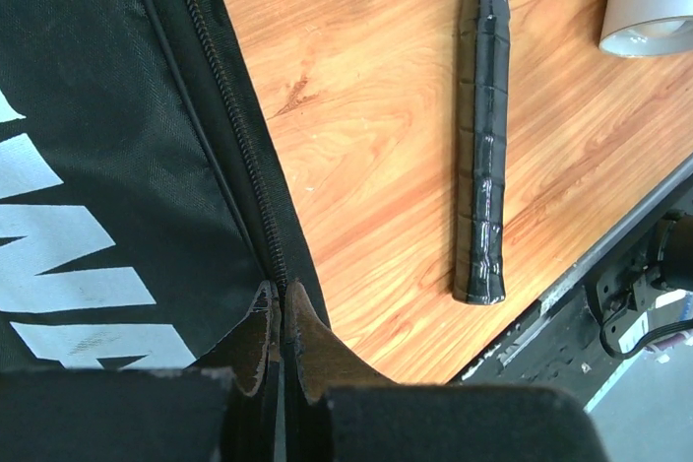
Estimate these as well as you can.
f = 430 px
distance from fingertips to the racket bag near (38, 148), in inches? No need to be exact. 4 in
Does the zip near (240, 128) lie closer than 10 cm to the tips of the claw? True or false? True
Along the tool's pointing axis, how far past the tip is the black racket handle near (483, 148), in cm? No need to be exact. 11 cm
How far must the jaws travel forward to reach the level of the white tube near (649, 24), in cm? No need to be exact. 19 cm
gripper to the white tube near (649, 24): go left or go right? Right
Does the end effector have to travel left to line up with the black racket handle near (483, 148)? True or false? False
